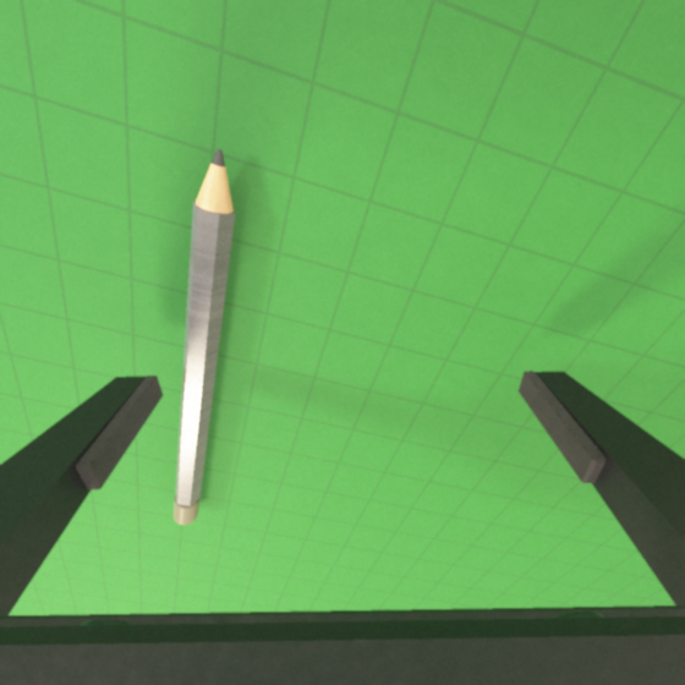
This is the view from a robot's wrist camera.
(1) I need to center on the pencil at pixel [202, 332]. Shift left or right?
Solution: It's left for the pencil at pixel [202, 332].
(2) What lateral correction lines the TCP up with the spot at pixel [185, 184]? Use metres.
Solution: Roughly 0.031 m to the left for the spot at pixel [185, 184].
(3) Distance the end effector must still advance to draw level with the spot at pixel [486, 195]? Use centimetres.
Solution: Approximately 0.8 cm.
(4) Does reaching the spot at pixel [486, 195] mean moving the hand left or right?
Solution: I'd say right.
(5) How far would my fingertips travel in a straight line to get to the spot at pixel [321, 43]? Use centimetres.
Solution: The spot at pixel [321, 43] is 6.4 cm away.
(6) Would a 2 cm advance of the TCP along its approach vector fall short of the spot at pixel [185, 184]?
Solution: no
